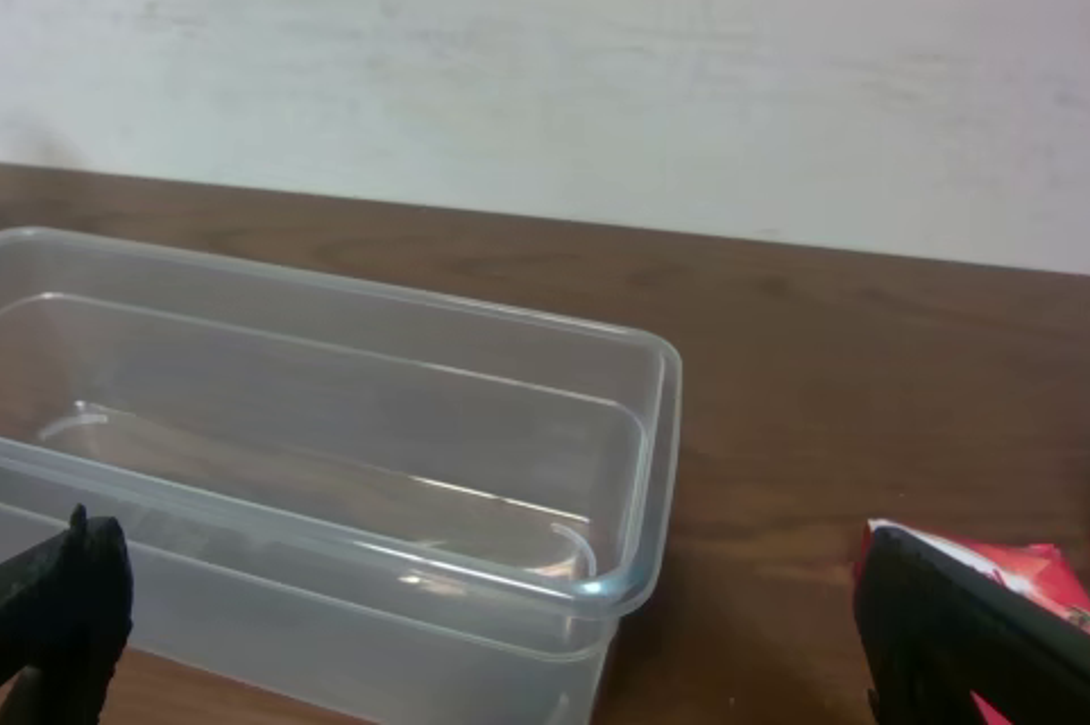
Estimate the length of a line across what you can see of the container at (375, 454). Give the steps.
Actual size ≈ 15.8 cm
Opposite edges: (180, 661), (249, 264)
Size in the image = sqrt((249 - 180)^2 + (661 - 264)^2) = 403 px
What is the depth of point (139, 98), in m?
0.63
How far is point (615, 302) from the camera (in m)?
0.50
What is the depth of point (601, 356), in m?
0.29
